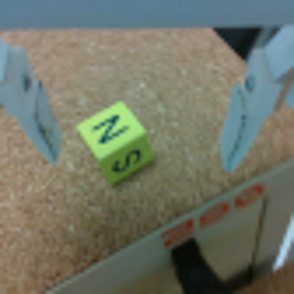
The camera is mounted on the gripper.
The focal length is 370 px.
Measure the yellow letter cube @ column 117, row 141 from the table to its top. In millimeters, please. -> 35
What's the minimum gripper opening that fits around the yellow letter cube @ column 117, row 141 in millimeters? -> 35
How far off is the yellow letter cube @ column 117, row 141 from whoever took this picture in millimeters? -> 228
